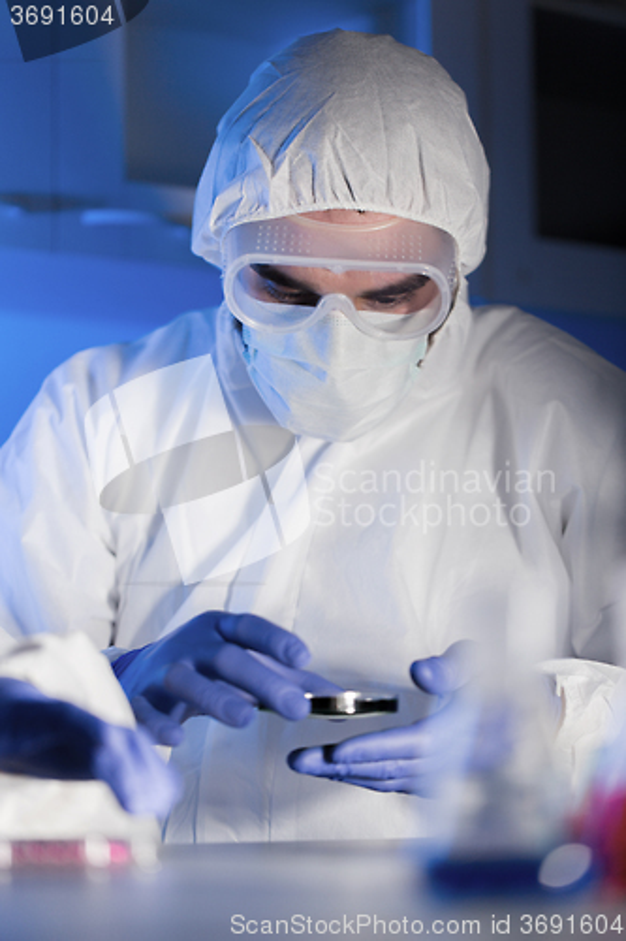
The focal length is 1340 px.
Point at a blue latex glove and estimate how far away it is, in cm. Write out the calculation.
Location: (217, 674)
Endpoints: (125, 687), (307, 661)
Span in the image = √((307 - 125)² + (687 - 661)²) = 184 px
Actual span ≈ 13.0 cm
Distance = focal length × actual span / span in the image = 1340 × 13.0 / 184 = 94.7 cm
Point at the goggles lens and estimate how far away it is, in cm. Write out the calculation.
Location: (339, 279)
Endpoints: (226, 270), (453, 283)
Span in the image = √((453 - 226)² + (283 - 270)²) = 227 px
Actual span ≈ 17.7 cm
Distance = focal length × actual span / span in the image = 1340 × 17.7 / 227 = 104.5 cm
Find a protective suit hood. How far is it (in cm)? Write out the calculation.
Location: (346, 143)
Endpoints: (211, 151), (478, 140)
Span in the image = √((478 - 211)² + (151 - 140)²) = 267 px
Actual span ≈ 20.6 cm
Distance = focal length × actual span / span in the image = 1340 × 20.6 / 267 = 103.4 cm
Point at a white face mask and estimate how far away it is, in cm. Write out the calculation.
Location: (331, 377)
Endpoints: (249, 373), (414, 379)
Span in the image = √((414 - 249)² + (379 - 373)²) = 165 px
Actual span ≈ 13.4 cm
Distance = focal length × actual span / span in the image = 1340 × 13.4 / 165 = 108.8 cm
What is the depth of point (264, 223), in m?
1.03
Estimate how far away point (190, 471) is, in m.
1.11
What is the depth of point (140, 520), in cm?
110.0
